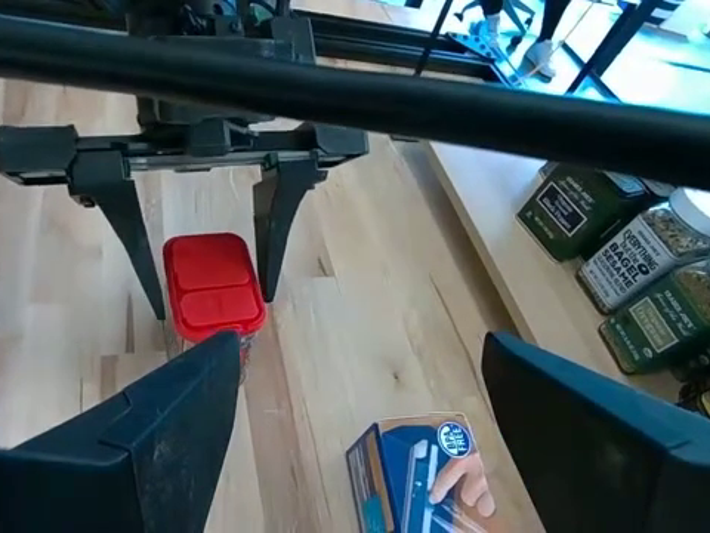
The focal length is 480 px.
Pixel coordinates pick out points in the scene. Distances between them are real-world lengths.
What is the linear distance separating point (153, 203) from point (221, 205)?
5.5cm

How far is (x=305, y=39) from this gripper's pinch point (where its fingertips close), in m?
0.157

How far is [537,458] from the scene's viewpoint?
0.086 metres

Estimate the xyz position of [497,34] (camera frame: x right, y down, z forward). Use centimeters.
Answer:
(22.0, -36.0, 76.1)

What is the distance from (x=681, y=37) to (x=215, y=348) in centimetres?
485.8

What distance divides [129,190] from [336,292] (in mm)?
196

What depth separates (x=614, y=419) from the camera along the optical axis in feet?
0.224

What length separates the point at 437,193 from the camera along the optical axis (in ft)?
1.647

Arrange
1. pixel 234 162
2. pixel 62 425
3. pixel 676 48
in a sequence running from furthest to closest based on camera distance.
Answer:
1. pixel 676 48
2. pixel 234 162
3. pixel 62 425

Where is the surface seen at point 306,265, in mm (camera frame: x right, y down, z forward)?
(-40, -1, 388)

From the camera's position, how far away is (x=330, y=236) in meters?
0.416

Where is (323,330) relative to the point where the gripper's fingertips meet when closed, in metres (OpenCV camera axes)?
(-0.026, 0.028, 0.244)

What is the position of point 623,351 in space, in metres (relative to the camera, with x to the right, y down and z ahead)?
(0.193, 0.061, 0.358)

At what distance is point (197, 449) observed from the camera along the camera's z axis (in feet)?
0.253

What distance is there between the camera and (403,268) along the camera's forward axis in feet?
1.378

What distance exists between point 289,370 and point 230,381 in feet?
0.780

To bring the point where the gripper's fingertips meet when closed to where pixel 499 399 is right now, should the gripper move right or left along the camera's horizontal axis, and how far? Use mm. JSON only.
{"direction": "right", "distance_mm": 27}

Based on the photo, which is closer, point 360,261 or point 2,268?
point 2,268

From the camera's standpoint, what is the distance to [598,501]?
7.2cm

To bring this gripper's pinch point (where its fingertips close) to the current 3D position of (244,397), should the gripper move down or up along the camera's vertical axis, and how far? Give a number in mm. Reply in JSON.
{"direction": "down", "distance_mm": 65}

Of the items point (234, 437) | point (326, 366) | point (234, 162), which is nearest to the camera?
point (234, 162)

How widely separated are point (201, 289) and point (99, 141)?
0.284 feet

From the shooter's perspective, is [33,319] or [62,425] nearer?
[62,425]

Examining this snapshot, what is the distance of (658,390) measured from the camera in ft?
1.166

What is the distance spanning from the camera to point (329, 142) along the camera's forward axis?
252 millimetres

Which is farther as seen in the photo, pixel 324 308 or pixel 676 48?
pixel 676 48

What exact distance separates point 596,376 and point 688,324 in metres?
0.291
